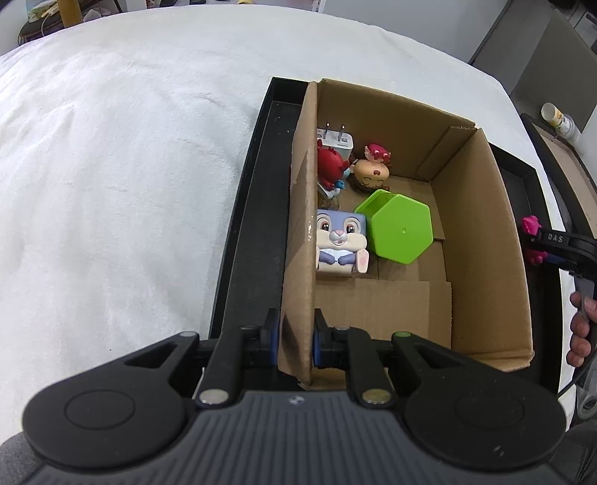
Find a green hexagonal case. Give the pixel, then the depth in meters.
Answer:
[401,231], 0.177 meters

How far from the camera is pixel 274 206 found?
230mm

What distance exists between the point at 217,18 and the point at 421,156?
0.445m

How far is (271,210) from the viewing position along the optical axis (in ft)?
0.747

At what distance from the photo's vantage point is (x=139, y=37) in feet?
1.066

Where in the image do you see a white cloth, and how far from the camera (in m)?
(112, 168), 0.222 m

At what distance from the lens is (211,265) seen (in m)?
0.205

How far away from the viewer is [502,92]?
1.426 ft

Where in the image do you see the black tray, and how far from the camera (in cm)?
(253,224), 22.1 cm

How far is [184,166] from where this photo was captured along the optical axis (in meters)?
0.233

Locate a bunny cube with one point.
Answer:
[340, 243]

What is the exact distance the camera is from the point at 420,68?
386mm

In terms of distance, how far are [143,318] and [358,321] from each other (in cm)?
16.0

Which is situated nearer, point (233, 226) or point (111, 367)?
point (111, 367)

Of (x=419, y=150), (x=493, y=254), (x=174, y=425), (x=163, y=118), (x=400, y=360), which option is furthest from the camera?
(x=163, y=118)

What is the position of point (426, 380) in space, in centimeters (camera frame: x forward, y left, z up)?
(6.2, -3.5, -3.4)

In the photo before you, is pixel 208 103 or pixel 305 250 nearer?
pixel 305 250

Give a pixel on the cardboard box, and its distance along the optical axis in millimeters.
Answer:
[481, 224], 181 millimeters

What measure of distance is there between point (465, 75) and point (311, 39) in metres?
0.335

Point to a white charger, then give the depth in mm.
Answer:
(335,139), 204 mm

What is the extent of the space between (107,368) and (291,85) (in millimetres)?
292

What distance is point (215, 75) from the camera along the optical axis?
0.294 meters

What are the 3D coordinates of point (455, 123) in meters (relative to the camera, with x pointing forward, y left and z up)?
(0.185, -0.131, 0.104)
